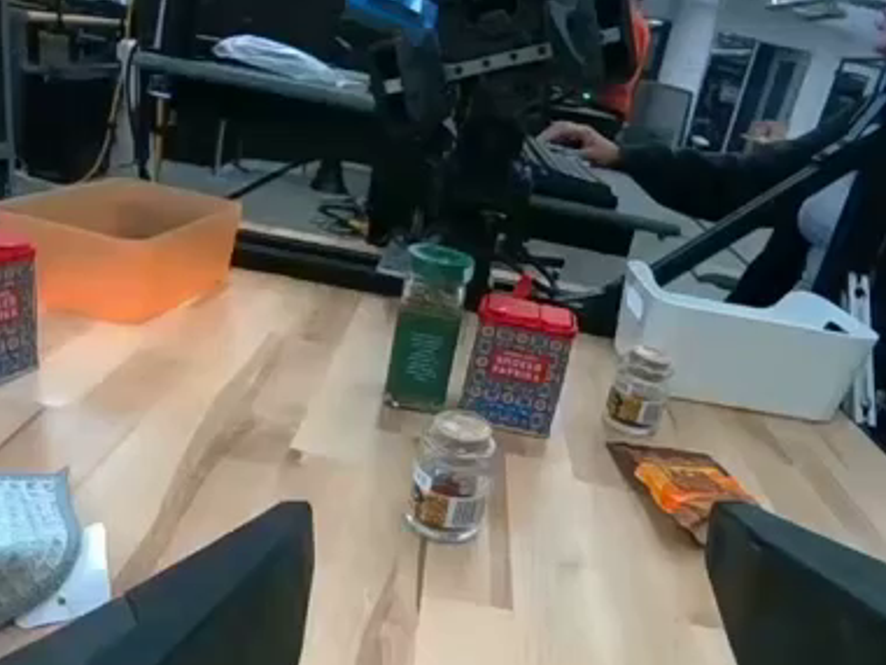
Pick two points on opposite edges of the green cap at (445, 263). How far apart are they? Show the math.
Physical span ≈ 3.9 cm
Edges: (411, 263), (472, 263)
Apparent span = 472 - 411 = 61 px
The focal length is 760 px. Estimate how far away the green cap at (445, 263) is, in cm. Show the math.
Distance = focal length × physical span / apparent span = 760 × 3.9 / 61 = 48.6 cm
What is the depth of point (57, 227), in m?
0.548
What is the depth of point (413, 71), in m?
0.525
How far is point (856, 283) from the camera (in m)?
0.732
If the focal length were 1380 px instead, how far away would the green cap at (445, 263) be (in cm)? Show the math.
Distance = focal length × physical span / apparent span = 1380 × 3.9 / 61 = 88.2 cm
